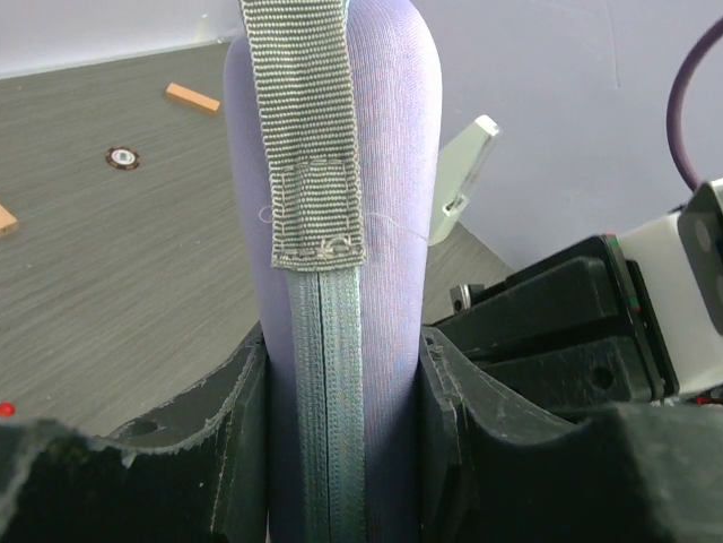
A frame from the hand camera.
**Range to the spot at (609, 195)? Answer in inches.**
29.5 in

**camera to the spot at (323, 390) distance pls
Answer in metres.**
0.101 m

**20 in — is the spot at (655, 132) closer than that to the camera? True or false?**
false

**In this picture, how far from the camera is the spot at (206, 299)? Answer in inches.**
21.7 in

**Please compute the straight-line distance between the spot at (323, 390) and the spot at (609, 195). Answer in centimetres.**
76.9 cm

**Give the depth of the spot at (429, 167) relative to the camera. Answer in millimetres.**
105 mm

